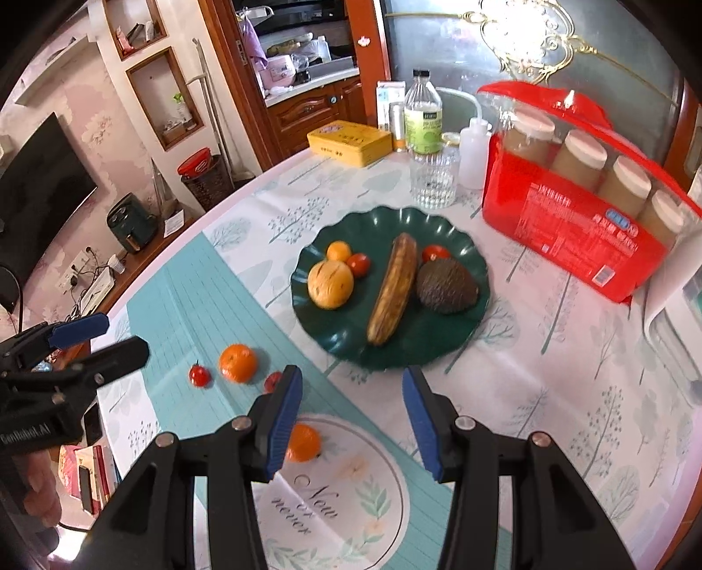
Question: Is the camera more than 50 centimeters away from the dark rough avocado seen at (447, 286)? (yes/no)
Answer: no

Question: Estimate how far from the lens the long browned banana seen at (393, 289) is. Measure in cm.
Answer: That's 27.2 centimeters.

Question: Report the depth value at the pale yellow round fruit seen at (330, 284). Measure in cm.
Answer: About 28.9 centimeters.

